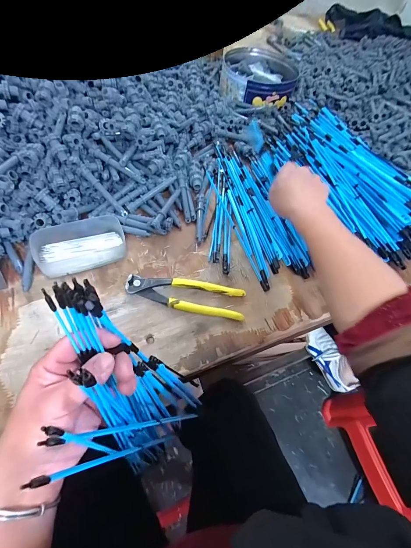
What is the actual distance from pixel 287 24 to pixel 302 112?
2.999ft

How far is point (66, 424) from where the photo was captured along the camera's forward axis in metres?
0.207

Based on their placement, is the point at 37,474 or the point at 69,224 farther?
the point at 69,224

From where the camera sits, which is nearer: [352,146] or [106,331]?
[106,331]

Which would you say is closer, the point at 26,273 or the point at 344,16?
the point at 26,273

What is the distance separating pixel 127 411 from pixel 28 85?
0.516 metres

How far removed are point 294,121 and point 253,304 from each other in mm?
398

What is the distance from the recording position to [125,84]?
0.525 meters

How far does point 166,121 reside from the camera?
1.760ft

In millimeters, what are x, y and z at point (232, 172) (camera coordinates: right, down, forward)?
(51, -194, 535)

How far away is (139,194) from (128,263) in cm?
12.5

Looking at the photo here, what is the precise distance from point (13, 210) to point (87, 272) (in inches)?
5.34

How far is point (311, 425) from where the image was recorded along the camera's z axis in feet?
3.480

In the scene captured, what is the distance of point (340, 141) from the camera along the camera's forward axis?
0.517 m

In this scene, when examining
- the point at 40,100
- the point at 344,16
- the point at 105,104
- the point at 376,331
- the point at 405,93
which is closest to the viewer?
the point at 376,331

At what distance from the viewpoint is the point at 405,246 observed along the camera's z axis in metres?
0.451

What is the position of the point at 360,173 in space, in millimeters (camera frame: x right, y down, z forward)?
(265, -171, 479)

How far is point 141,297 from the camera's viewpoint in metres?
0.390

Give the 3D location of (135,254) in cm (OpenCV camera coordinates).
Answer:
(-10.7, -3.0, 42.7)

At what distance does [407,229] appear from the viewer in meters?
0.453

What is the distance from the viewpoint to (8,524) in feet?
0.647

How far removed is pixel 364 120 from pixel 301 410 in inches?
39.04

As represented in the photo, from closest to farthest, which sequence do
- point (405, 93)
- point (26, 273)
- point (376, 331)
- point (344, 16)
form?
point (376, 331) < point (26, 273) < point (405, 93) < point (344, 16)
